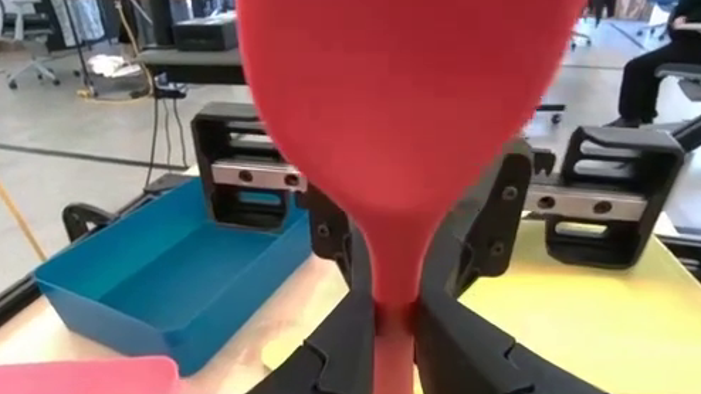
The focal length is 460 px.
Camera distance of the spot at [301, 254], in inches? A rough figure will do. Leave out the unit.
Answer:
22
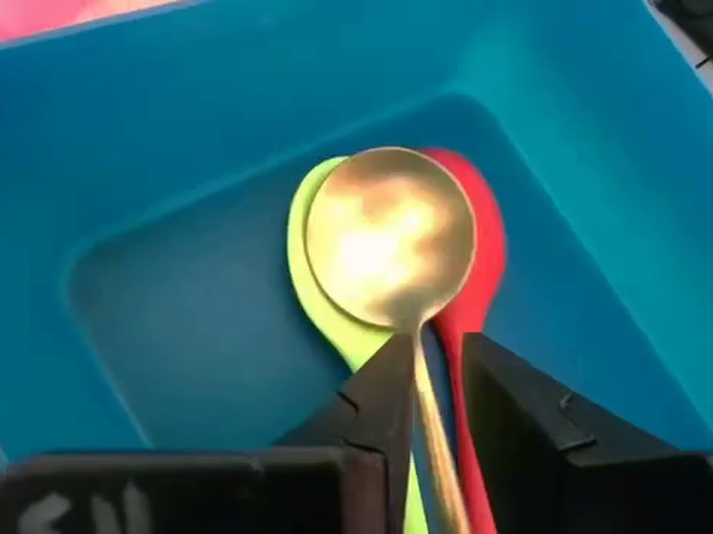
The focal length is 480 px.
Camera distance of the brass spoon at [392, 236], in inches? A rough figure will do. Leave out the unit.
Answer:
5
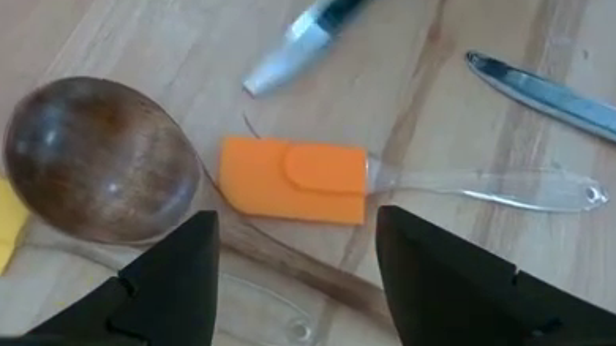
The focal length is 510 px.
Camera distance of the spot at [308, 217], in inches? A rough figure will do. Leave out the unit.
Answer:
8
